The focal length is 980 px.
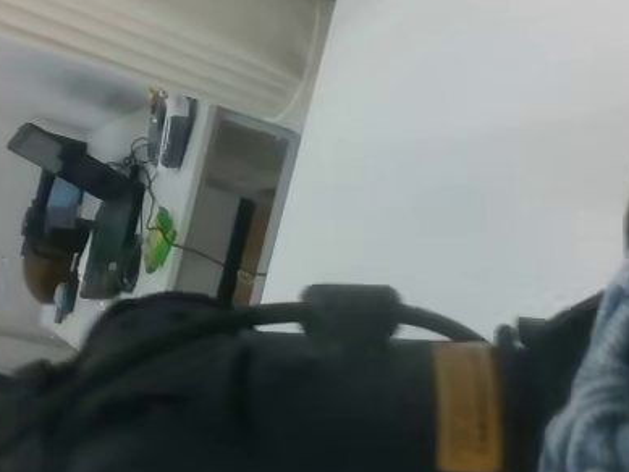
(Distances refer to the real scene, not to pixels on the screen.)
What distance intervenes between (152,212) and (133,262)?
5.56 inches

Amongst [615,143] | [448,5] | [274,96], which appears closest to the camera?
[615,143]

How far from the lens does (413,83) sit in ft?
2.61

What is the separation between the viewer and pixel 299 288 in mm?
900

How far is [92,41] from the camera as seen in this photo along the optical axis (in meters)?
1.02

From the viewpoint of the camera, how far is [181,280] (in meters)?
1.86

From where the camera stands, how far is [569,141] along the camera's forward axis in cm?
59.5

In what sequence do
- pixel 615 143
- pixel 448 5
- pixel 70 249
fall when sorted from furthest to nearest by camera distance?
pixel 70 249 > pixel 448 5 > pixel 615 143

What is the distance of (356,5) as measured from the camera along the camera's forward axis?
945 mm

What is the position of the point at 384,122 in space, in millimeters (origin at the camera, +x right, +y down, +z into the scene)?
(57, -94, 828)

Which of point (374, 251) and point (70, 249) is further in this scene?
point (70, 249)

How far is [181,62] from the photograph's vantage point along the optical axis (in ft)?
3.47

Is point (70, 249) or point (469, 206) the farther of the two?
point (70, 249)

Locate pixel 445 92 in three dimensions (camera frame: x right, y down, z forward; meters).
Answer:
(0.096, -0.106, 0.745)

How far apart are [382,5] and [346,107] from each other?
9.3cm

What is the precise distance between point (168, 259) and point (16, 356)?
6.155ft

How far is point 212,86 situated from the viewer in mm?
1103

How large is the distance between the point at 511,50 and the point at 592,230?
0.17 m

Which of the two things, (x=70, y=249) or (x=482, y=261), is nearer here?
(x=482, y=261)

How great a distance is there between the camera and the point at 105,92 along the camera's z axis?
2.48m

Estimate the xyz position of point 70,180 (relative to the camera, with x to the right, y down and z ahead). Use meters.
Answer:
(-0.624, -0.144, 2.499)

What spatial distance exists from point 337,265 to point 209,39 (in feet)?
1.05

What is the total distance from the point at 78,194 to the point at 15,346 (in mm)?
929
